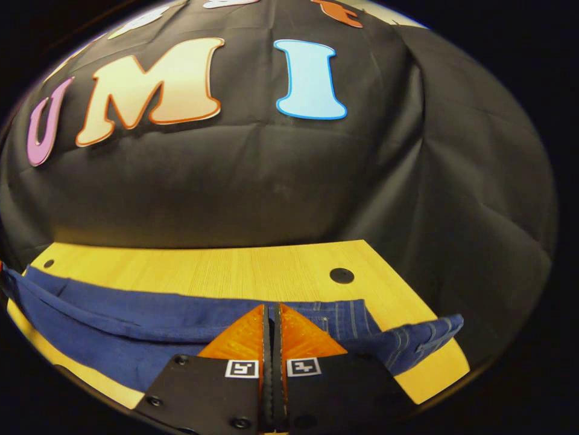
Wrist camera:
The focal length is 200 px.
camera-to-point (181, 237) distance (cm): 43.4
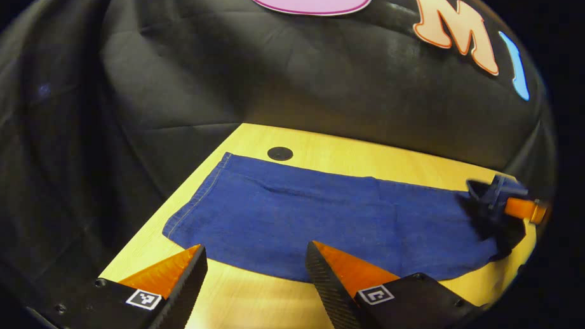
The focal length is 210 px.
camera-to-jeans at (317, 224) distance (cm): 26.4
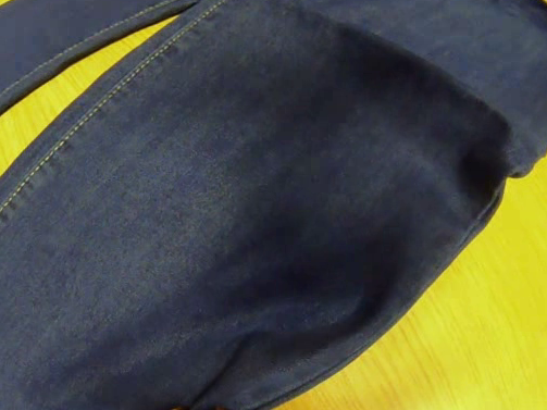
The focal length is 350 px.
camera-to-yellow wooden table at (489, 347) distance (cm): 12.4
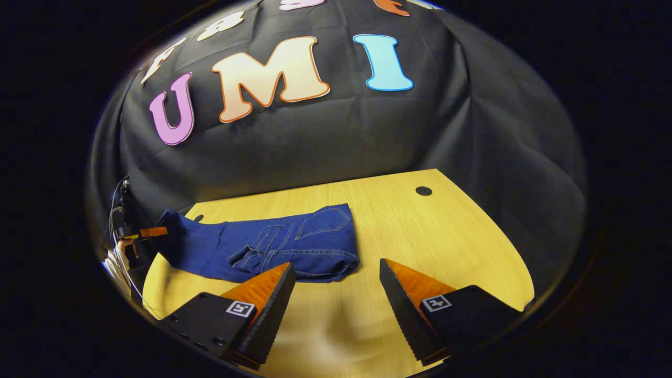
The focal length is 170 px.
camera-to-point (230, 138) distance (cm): 46.3
